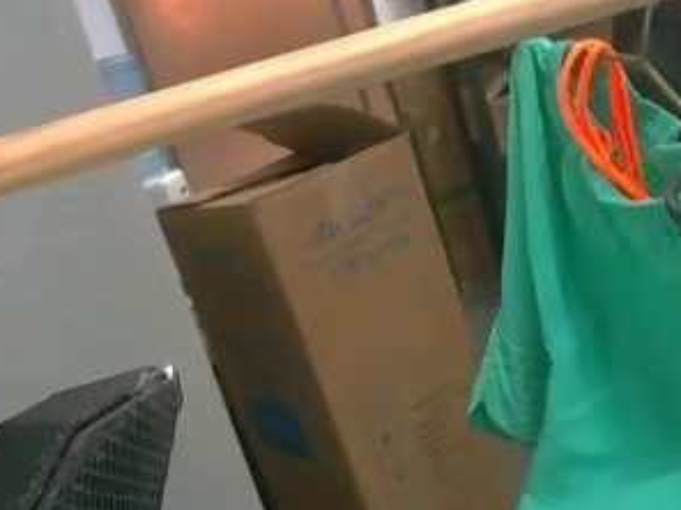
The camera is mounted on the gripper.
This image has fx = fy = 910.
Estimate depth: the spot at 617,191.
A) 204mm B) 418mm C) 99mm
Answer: B)
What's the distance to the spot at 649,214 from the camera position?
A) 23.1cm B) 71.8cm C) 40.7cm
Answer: C)
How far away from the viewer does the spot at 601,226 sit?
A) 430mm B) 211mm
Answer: A)
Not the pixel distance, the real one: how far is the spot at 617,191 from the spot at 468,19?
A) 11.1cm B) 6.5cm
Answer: A)
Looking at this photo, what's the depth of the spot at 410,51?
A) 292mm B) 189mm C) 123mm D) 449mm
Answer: D)
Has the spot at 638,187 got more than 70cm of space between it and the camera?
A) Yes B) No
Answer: B)
